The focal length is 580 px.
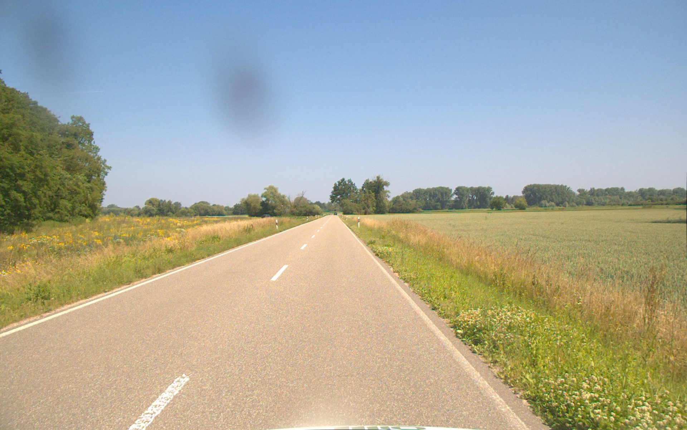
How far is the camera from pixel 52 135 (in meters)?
78.5

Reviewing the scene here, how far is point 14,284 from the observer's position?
12.2m

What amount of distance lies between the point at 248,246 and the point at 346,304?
1805cm

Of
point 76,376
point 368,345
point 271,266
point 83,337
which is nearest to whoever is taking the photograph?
point 76,376

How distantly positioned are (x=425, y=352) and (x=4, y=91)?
72178mm

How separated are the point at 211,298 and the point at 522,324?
5885 millimetres

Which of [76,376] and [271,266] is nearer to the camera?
[76,376]

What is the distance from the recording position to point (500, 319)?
7.07 meters

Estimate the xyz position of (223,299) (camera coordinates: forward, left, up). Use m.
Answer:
(10.34, 2.24, -1.50)

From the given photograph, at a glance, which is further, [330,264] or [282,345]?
[330,264]

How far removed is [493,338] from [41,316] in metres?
6.81

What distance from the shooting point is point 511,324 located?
23.0 ft

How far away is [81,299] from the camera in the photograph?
10.3 m

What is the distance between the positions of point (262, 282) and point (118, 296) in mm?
3241

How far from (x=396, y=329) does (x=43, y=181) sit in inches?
2323

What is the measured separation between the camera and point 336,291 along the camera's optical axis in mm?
11584

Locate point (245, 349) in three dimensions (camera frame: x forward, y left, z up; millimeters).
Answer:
(6517, 1166, -1480)

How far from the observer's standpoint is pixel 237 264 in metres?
17.6

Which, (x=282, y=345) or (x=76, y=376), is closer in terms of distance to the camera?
(x=76, y=376)

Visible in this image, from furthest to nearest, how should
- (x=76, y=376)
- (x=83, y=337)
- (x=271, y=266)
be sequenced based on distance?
(x=271, y=266) → (x=83, y=337) → (x=76, y=376)

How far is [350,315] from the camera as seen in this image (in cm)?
878

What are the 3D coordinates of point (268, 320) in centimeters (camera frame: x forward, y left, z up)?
(848, 118, -153)

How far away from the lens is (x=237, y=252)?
23.1m
